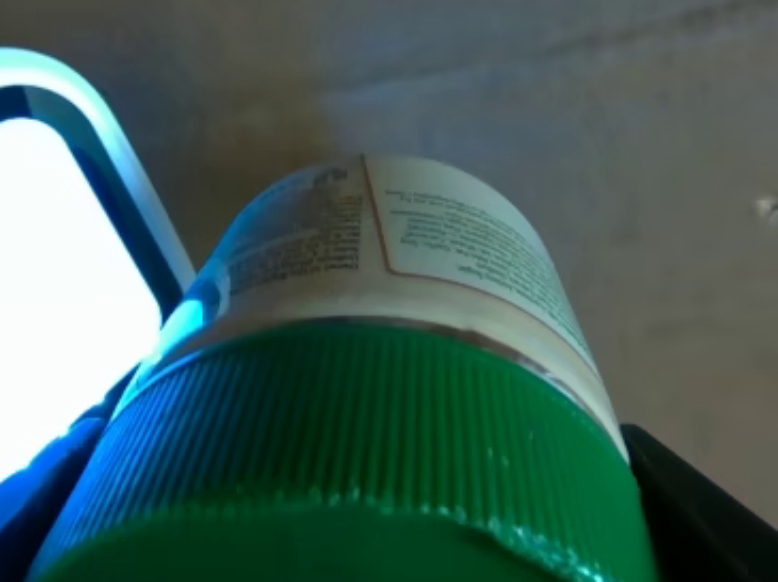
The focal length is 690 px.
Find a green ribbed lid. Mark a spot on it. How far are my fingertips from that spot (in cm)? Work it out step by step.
Where the fingertips would meet: pixel (365, 459), depth ≈ 9.5 cm
Green ribbed lid: pixel (346, 455), depth ≈ 6.0 cm
Ahead = object depth − fingertip depth = 6.0 − 9.5 = -3.5 cm
Right of the fingertips ≈ -0.2 cm
Down from the fingertips ≈ -1.3 cm
Straight-line distance = √(ahead² + right² + down²) = √((-3.5)² + (-0.2)² + (-1.3)²) = 3.7 cm
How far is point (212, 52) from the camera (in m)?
0.19
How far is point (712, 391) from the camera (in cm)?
17.3
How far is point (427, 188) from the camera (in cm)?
10.4
